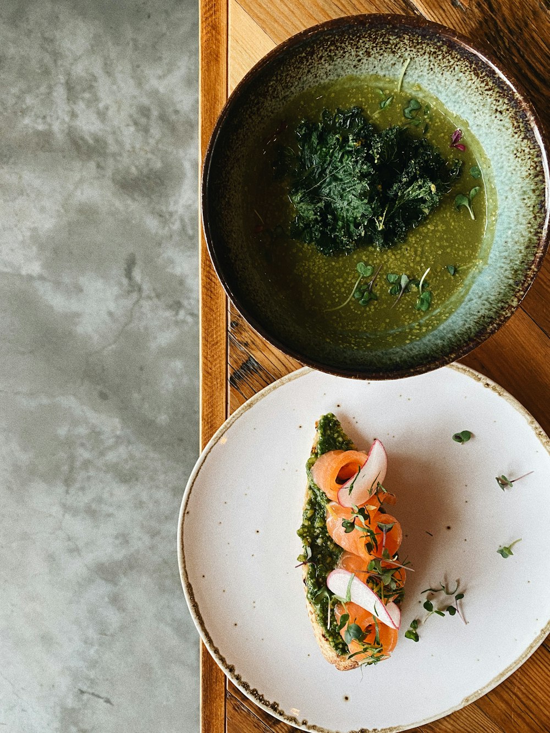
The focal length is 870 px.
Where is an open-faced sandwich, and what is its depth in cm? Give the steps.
Pixel: (351, 551)
Endpoints: (331, 413), (359, 663)
Span in pixels = sqrt((359 - 331)^2 + (663 - 413)^2) = 252 px
Physical span: about 16.8 cm
Depth = focal length * physical span / span in pixels = 870 * 16.8 / 252 = 58.0 cm
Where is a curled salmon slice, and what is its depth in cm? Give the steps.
Pixel: (363, 532)
Endpoints: (326, 519), (400, 545)
Span in pixels = sqrt((400 - 326)^2 + (545 - 519)^2) = 78 px
Physical span: about 5.1 cm
Depth = focal length * physical span / span in pixels = 870 * 5.1 / 78 = 56.9 cm
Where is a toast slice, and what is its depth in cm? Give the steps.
Pixel: (318, 619)
Endpoints: (323, 417), (327, 661)
Span in pixels = sqrt((327 - 323)^2 + (661 - 417)^2) = 244 px
Physical span: about 16.5 cm
Depth = focal length * physical span / span in pixels = 870 * 16.5 / 244 = 58.8 cm
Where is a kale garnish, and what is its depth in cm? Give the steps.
Pixel: (359, 182)
Endpoints: (289, 182), (447, 182)
Span in pixels = 447 - 289 = 158 px
Physical span: about 9.7 cm
Depth = focal length * physical span / span in pixels = 870 * 9.7 / 158 = 53.4 cm
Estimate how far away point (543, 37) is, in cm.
54.8
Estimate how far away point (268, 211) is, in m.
0.54
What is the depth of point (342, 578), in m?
0.57
